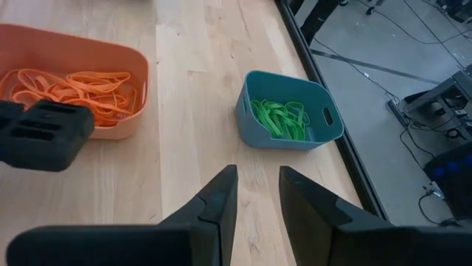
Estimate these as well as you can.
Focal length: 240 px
> To withdraw sideways from the teal basket @ (276, 88), should the gripper move to the left or to the right?
A. left
B. right
A
> Does the orange basket @ (60, 54) show up to the right of the hand in the frame?
A. No
B. Yes
A
> Would a 40 centimeters advance of the gripper leave its fingertips short of the spot where they're even with the teal basket @ (276, 88)?
A. Yes
B. No
B
